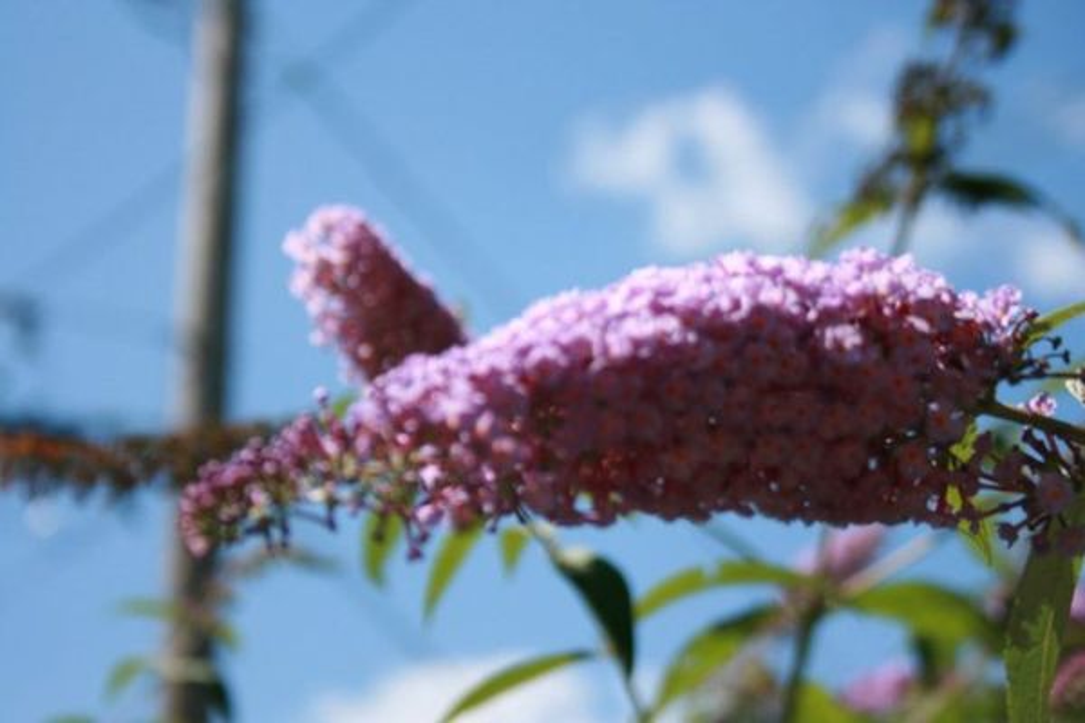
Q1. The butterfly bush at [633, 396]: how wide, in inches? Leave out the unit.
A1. 2.1

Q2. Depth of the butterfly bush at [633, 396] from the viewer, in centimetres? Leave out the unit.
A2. 50.8

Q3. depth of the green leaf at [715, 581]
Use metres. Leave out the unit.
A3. 0.729

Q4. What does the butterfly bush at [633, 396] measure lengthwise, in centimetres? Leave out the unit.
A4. 18.4

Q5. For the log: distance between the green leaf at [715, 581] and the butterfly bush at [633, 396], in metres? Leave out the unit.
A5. 0.232

